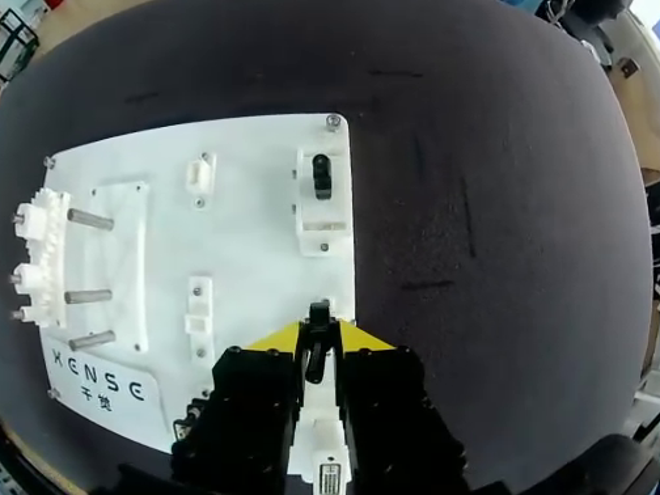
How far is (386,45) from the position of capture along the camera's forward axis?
0.183 meters

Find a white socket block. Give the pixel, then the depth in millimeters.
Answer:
[320, 221], 143 millimeters

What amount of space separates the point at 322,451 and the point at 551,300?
203mm

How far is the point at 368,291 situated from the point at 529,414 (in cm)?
19.7

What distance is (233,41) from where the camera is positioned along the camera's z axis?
17.9cm

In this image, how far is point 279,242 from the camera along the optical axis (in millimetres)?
161

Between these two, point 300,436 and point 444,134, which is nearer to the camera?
point 300,436

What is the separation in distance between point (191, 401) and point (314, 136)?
0.186 metres

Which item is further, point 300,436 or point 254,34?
point 254,34

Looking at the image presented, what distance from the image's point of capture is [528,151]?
0.590 ft

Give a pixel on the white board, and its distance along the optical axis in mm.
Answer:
(256, 221), 161 mm

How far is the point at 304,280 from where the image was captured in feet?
0.524

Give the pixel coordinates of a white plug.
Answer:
(320,441)

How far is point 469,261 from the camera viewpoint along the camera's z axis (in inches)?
6.74

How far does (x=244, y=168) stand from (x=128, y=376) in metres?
0.176

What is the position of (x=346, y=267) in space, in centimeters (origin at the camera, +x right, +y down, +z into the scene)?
(0.9, 1.2, 16.1)

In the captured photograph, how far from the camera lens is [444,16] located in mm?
189

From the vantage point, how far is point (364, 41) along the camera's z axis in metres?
0.182

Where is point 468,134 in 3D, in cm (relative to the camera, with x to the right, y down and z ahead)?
(10.5, -8.4, 17.8)
